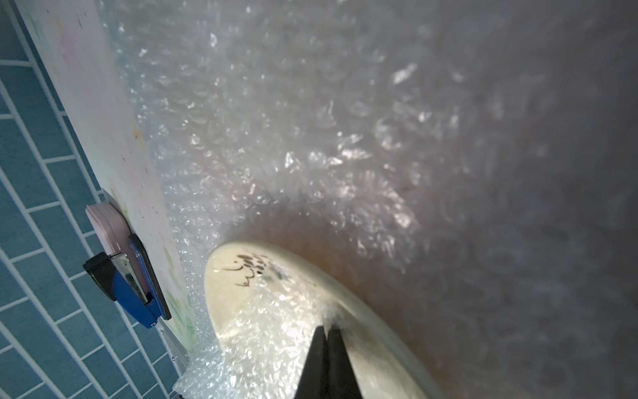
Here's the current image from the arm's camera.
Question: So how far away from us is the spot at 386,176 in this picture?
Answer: 6.2 cm.

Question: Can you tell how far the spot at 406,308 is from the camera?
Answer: 7.3 cm.

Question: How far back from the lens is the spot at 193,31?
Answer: 9.0 cm.

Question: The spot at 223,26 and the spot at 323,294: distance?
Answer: 9.7 cm.

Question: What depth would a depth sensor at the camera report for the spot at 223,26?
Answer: 7.9 cm.

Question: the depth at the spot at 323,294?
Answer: 8.4 cm.

